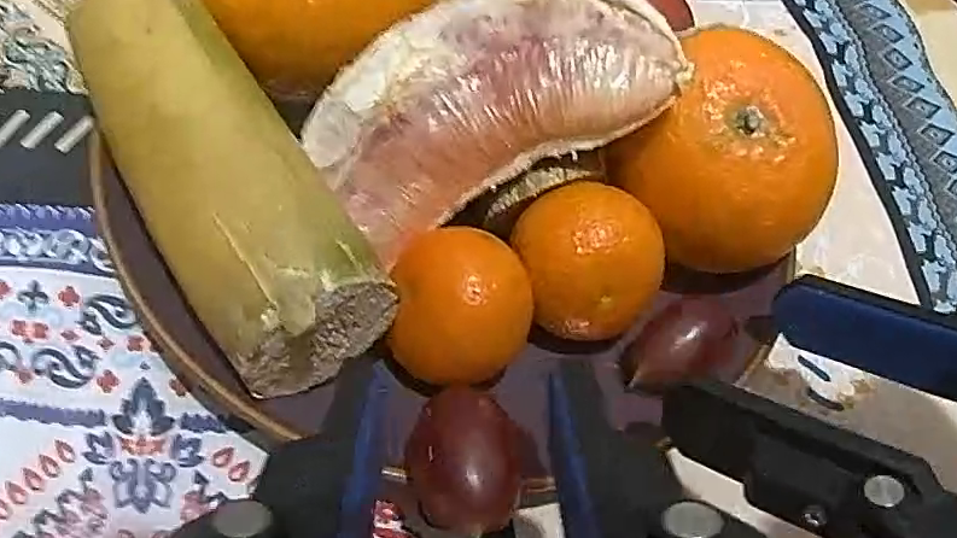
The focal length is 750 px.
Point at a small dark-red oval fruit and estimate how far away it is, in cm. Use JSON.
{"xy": [465, 458], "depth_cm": 12.8}
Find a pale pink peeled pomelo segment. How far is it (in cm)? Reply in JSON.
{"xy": [495, 103], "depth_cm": 16.4}
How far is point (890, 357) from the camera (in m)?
0.14
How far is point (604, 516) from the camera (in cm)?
8.2
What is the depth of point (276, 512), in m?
0.08
